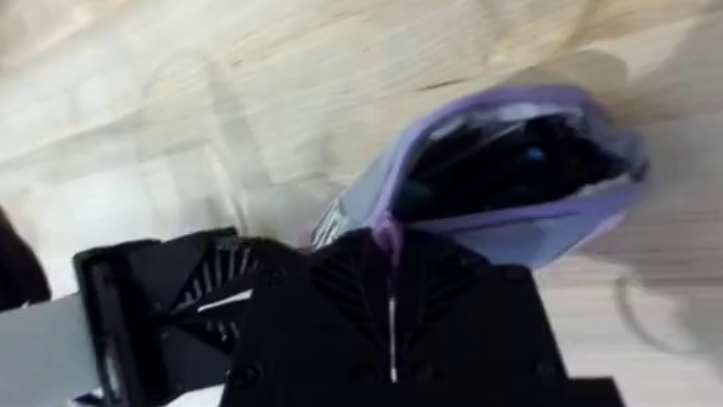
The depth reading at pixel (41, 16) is 21 inches.
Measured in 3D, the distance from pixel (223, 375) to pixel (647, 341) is 10 inches.
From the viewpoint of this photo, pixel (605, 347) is 11 inches away.
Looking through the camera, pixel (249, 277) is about 11 inches away.
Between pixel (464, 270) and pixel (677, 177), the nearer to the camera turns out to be pixel (464, 270).
